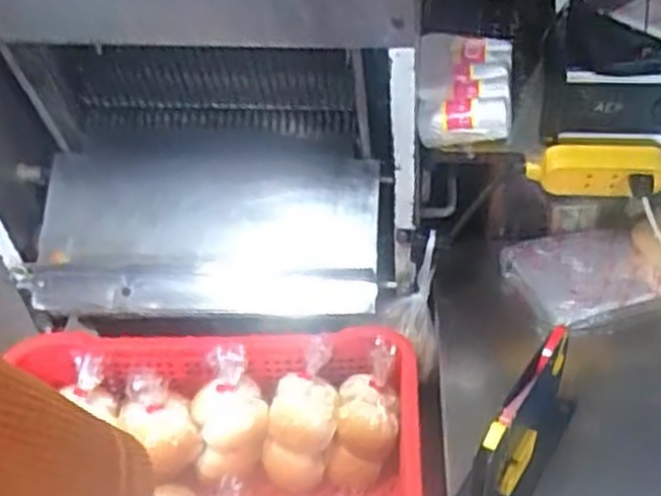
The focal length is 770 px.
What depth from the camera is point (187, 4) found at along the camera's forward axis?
0.816 meters

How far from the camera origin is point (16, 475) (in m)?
0.337

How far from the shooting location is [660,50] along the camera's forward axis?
834 mm

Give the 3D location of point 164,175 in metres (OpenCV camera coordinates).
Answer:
(-0.230, -0.099, 1.139)

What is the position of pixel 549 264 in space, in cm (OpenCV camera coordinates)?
(28.3, 2.2, 97.2)

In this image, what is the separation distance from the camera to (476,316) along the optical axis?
108.6cm

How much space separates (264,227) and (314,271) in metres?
0.092

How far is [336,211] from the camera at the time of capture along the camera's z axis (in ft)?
3.484

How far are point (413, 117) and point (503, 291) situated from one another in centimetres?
29.4

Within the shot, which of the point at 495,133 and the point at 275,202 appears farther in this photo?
the point at 275,202

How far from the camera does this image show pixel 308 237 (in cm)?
106.6

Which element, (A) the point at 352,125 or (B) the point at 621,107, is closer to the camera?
(B) the point at 621,107

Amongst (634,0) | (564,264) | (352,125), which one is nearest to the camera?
(634,0)

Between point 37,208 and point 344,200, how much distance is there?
1.438 feet

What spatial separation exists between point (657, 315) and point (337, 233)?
0.441 meters

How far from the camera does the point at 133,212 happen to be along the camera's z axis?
1113mm

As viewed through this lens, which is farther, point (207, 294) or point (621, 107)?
point (207, 294)

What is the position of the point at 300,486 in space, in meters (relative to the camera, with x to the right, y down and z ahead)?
(-0.040, 0.330, 1.057)

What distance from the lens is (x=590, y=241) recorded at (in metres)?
1.083

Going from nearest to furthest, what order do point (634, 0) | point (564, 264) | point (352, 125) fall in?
point (634, 0)
point (564, 264)
point (352, 125)

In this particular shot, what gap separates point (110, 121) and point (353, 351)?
0.487 metres

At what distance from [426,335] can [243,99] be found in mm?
418

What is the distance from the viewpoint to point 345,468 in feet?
3.376
